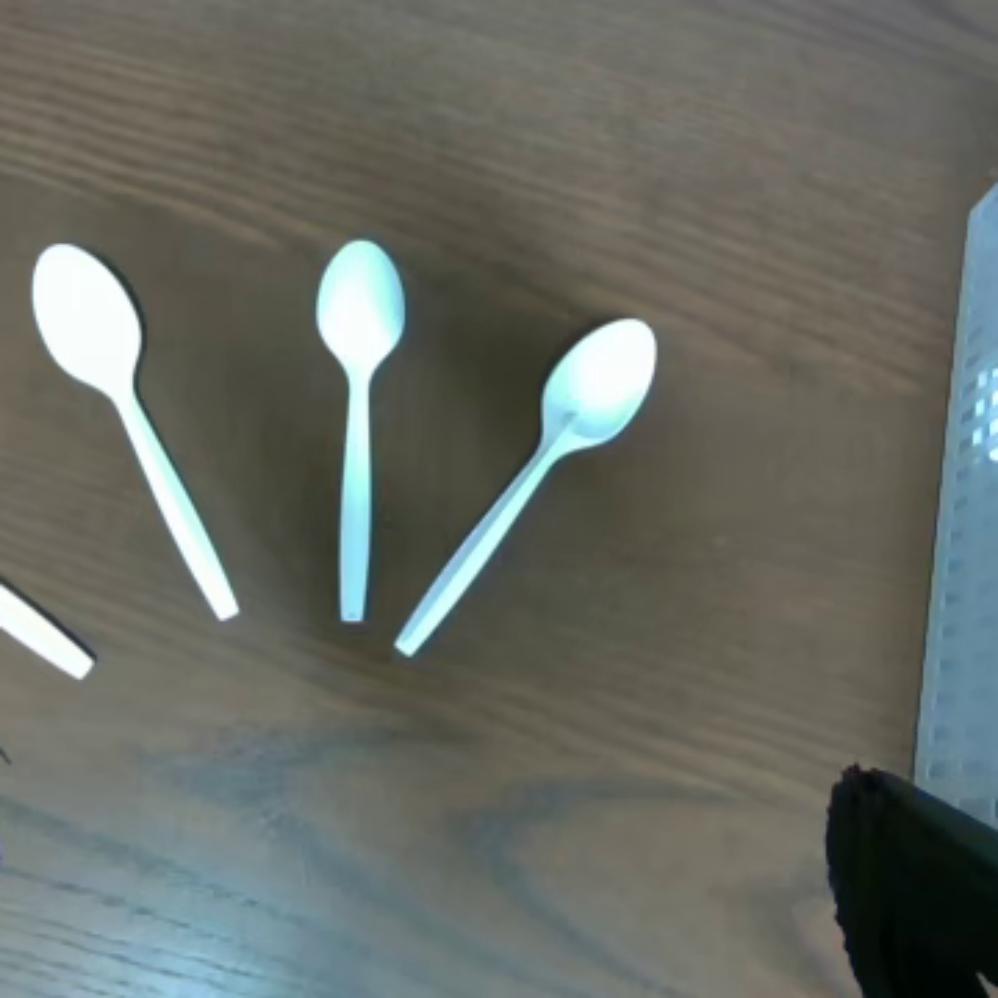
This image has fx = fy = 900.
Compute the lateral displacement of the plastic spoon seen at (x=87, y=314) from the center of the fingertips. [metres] 0.126 metres to the left
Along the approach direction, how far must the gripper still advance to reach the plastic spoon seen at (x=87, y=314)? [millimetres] 289 millimetres
